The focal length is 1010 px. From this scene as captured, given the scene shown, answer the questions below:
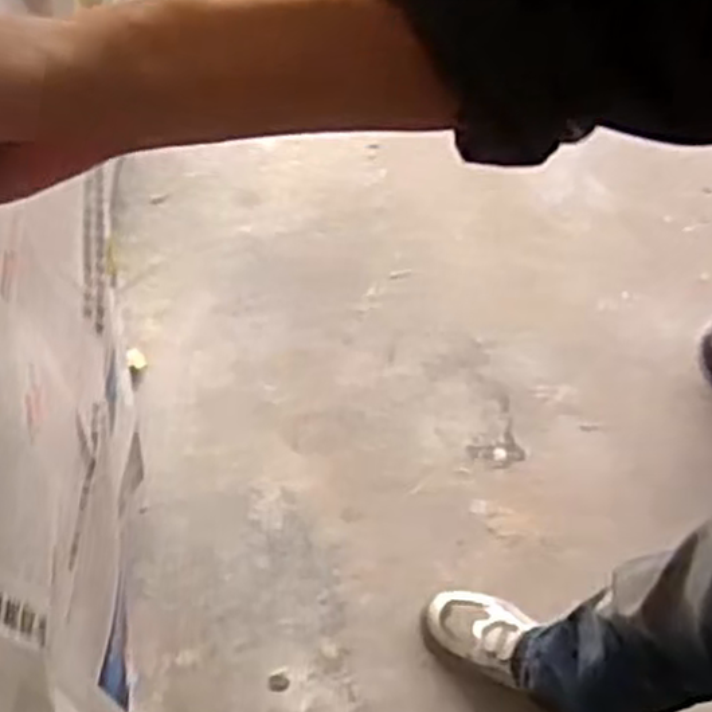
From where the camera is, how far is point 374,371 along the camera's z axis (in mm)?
1480

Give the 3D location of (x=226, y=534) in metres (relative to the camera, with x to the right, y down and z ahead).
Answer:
(-0.178, 0.242, 1.362)

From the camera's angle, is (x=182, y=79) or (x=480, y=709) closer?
(x=182, y=79)

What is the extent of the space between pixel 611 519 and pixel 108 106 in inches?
48.33

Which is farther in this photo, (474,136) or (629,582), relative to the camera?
(629,582)

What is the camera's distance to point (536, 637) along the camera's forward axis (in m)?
1.272

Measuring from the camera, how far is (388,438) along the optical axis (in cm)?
145.4

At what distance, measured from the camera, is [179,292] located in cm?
148.0

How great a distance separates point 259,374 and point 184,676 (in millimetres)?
438

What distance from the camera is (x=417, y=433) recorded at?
1.465 metres

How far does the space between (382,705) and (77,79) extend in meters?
1.144

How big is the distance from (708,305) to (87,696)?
1.207m

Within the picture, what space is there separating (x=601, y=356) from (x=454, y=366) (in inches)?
8.49

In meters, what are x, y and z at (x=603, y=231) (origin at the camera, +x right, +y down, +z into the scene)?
(0.360, -0.185, 1.561)

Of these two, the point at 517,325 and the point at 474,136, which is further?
the point at 517,325

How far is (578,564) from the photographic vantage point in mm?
1413

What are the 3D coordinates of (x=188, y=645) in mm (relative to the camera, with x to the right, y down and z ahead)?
(-221, 380, 1307)

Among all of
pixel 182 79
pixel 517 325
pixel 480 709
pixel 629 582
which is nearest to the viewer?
pixel 182 79

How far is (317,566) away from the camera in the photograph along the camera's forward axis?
4.441ft

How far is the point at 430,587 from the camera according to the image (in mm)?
1386

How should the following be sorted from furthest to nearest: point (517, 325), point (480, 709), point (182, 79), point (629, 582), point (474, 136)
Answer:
1. point (517, 325)
2. point (480, 709)
3. point (629, 582)
4. point (474, 136)
5. point (182, 79)

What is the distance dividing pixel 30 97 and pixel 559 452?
124.8 cm

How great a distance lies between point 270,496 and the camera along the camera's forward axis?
54.56 inches
